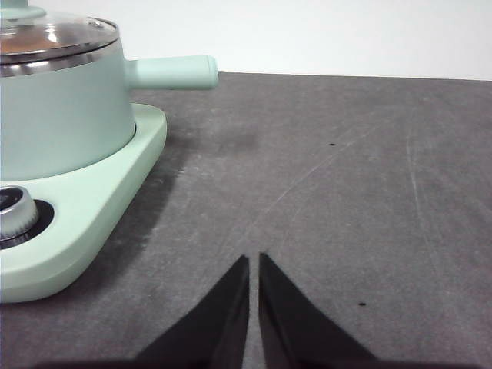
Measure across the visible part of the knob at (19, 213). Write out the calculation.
Physical size ≈ 3.2 cm
Opposite edges: (19, 186), (19, 234)
Size in pixels = 234 − 186 = 48 px
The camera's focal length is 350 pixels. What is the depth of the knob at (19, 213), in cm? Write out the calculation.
Distance from the camera = focal length × physical size / size in pixels = 350 × 3.2 / 48 = 23.3 cm
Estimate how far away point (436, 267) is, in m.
0.28
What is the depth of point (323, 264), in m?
0.28
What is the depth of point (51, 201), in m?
0.25
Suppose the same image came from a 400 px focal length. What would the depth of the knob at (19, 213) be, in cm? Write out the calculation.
Distance from the camera = focal length × physical size / size in pixels = 400 × 3.2 / 48 = 26.7 cm
